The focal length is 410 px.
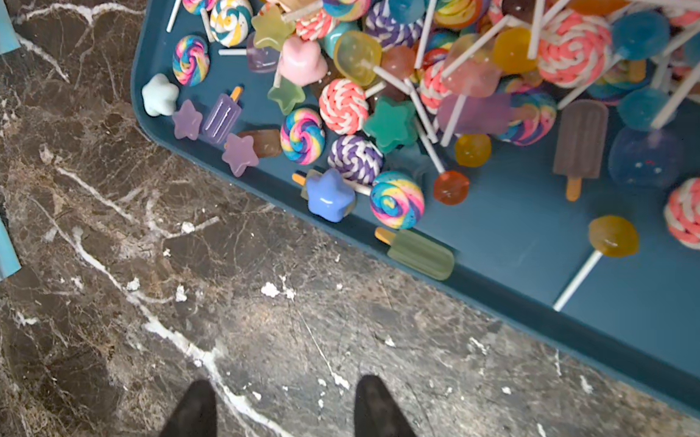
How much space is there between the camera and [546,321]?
0.19 metres

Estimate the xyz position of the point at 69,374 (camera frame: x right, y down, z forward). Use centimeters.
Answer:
(-20.5, 10.6, 28.4)

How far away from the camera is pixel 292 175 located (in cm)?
21.1

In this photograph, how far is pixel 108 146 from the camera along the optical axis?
0.25m

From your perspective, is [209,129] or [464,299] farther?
[209,129]

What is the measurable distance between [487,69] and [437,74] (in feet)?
0.07

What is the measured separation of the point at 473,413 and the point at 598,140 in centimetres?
12.1

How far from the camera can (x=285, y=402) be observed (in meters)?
0.23

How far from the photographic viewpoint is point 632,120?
0.523ft

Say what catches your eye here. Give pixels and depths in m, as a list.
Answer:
- tray (650, 310): 0.178 m

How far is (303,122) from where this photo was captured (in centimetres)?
19.9

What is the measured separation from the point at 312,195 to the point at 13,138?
26.4cm

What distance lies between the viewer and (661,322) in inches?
7.02

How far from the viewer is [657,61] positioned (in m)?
0.15

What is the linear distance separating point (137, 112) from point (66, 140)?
0.282ft

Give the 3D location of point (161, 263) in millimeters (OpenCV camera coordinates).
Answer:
(-120, 27, 249)

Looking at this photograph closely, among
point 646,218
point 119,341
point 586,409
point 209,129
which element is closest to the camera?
point 646,218

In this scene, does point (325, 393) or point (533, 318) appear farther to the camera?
point (325, 393)
